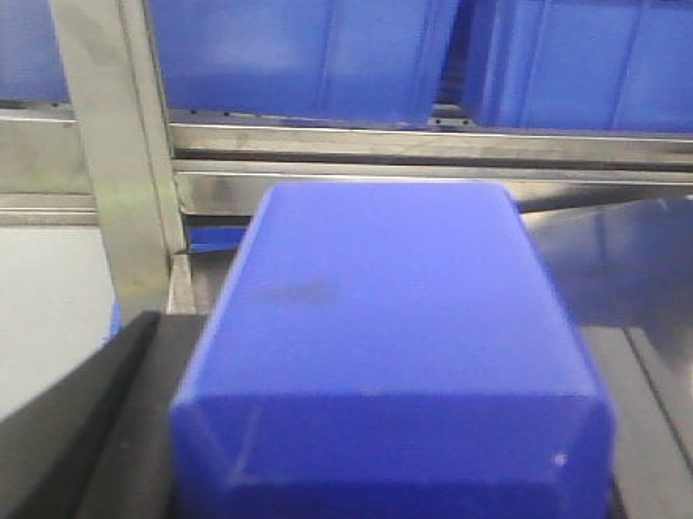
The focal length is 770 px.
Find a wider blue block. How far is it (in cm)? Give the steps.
Position in the image: (391, 413)
Edges: (175, 400), (609, 400)
Size in the image = 609 − 175 = 434 px
Actual size ≈ 3.9 cm
Depth = focal length × actual size / size in the image = 770 × 3.9 / 434 = 6.9 cm
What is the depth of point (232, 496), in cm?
6.9
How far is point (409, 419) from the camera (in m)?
0.07
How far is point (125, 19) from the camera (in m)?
0.57
